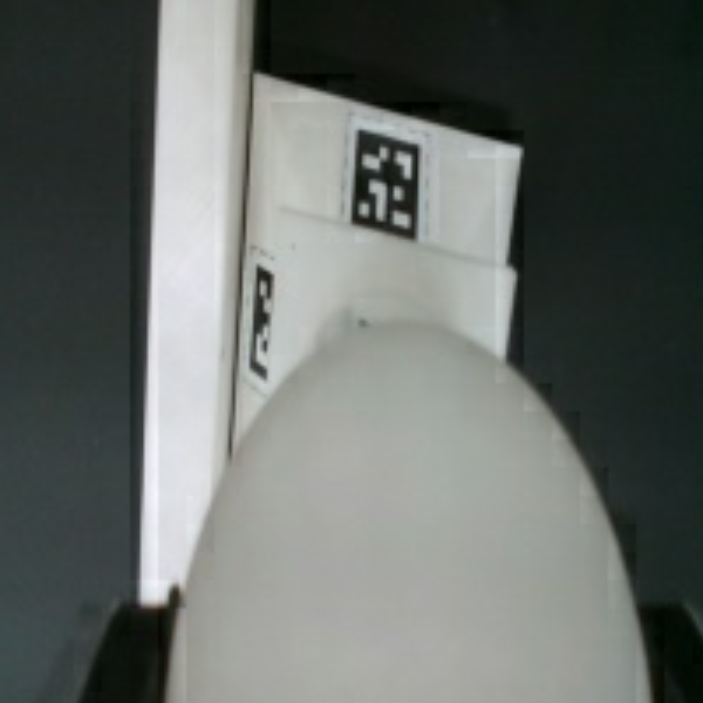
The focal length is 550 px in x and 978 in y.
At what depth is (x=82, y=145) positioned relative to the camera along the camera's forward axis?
0.182 m

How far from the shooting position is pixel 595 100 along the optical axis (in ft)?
0.602

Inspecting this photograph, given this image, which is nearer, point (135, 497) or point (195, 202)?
point (195, 202)

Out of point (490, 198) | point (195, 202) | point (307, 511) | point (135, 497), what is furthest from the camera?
point (135, 497)

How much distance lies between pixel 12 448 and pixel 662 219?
0.229 m

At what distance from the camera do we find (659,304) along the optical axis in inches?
7.63

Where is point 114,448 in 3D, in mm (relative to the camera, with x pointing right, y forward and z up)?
(-83, 196, -19)

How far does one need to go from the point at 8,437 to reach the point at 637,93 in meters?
0.224

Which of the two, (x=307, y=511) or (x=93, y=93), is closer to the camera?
(x=307, y=511)

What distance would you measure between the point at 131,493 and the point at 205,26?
0.100 m

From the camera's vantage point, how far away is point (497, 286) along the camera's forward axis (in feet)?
0.422

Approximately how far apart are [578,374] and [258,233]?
0.377 feet

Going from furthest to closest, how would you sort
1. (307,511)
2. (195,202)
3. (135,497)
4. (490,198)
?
(135,497), (490,198), (195,202), (307,511)

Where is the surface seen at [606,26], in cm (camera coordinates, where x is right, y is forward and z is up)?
(8.3, 18.0, 6.0)

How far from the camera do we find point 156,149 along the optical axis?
153 mm

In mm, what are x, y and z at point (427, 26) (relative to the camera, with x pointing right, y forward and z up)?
(24, 179, 59)

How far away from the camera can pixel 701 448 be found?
20.2cm

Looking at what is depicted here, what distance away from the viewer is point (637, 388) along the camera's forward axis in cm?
19.8

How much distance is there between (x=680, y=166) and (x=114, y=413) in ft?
0.655

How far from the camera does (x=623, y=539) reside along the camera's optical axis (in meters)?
0.206

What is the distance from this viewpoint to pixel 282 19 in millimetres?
178

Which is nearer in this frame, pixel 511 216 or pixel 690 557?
pixel 511 216

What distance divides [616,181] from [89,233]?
0.580 feet
